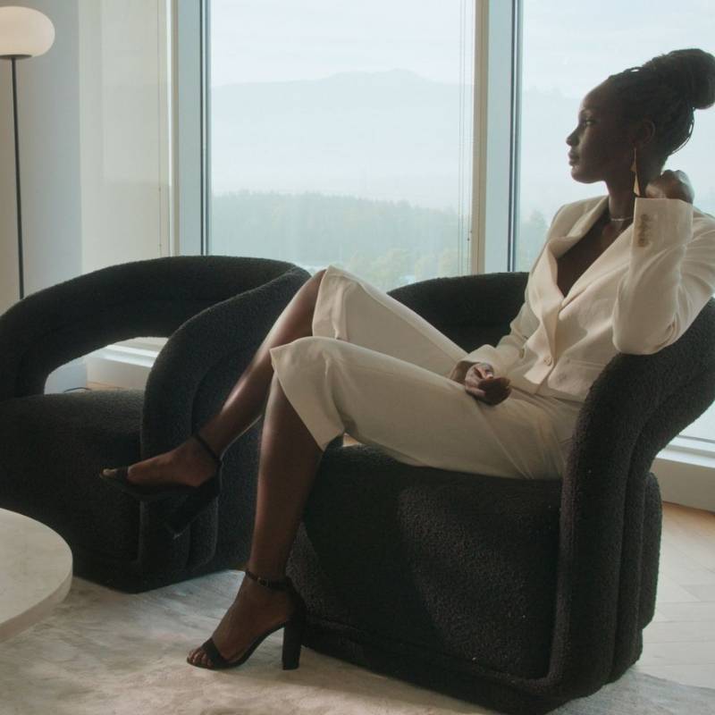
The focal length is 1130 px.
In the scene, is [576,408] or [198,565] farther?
[198,565]

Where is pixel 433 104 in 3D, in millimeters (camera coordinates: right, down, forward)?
(301, -997, 4449)

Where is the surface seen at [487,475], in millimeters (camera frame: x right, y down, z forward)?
(244, 222, 2123)

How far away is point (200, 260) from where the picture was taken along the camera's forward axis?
3.02 meters

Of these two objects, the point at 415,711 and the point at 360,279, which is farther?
the point at 360,279

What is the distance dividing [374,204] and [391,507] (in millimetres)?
2844

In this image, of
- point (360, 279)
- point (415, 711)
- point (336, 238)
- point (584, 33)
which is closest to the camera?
point (415, 711)

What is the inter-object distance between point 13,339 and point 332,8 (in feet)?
8.43

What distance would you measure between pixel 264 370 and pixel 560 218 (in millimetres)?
729

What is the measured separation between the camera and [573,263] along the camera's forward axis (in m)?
2.38

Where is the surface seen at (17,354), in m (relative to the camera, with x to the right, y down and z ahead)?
(-0.89, -0.01, 2.97)

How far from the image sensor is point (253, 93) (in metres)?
5.34

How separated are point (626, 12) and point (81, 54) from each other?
10.3 ft

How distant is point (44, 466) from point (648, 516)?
1455 mm

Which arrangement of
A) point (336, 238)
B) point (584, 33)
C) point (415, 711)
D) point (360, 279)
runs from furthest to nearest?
point (336, 238), point (584, 33), point (360, 279), point (415, 711)

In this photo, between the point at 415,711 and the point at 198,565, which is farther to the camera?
the point at 198,565

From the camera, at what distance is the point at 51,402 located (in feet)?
9.37

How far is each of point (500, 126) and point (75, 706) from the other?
279 centimetres

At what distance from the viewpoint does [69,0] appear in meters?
5.17

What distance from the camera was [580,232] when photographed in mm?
2383

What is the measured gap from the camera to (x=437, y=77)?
14.5 feet

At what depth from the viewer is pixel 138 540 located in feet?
8.51

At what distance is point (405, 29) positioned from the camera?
4.57 m
